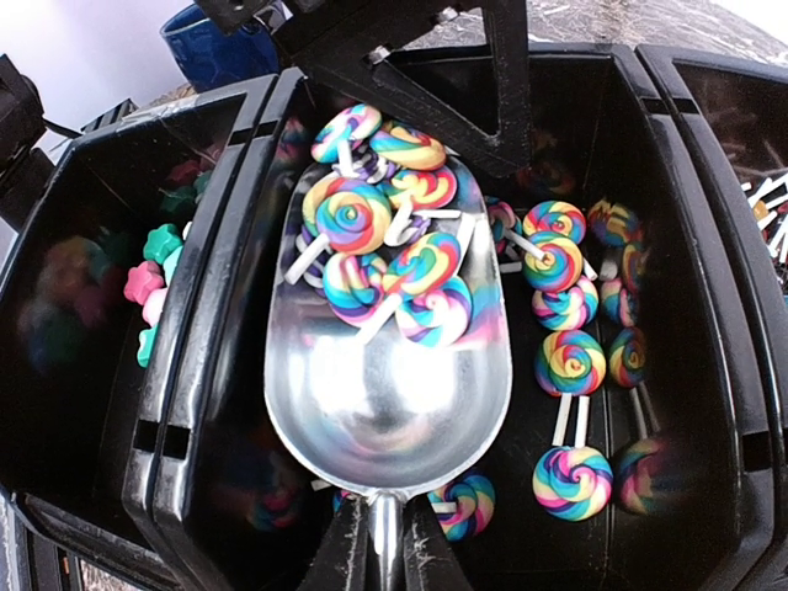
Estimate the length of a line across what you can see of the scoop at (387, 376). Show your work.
Physical size ≈ 5.6 cm
Edges: (265, 386), (511, 367)
Apparent size = √((511 - 265)² + (386 - 367)²) = 247 px
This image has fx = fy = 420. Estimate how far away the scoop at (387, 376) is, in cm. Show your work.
Depth = focal length × physical size / apparent size = 420 × 5.6 / 247 = 9.5 cm
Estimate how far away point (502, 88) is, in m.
0.110
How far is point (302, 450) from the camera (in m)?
0.085
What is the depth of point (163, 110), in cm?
14.4
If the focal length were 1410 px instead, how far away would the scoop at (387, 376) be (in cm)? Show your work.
Depth = focal length × physical size / apparent size = 1410 × 5.6 / 247 = 32.0 cm
